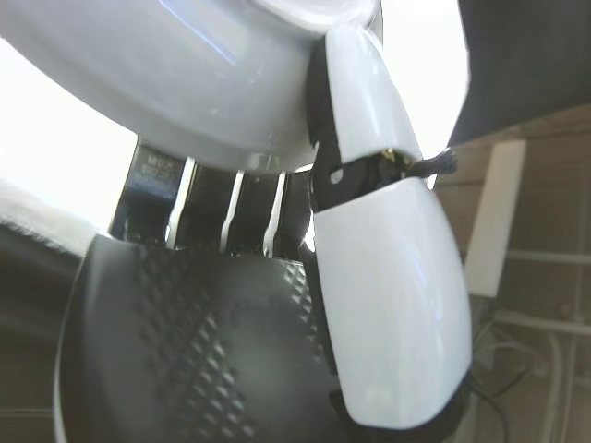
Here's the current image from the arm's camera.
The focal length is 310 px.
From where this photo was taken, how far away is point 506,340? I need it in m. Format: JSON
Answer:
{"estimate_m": 1.72}
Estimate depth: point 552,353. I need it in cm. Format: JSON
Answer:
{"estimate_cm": 162}
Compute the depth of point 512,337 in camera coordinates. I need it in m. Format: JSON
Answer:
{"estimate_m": 1.71}
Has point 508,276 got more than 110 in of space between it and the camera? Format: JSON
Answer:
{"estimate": false}
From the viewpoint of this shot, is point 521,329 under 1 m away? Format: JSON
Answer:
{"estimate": false}
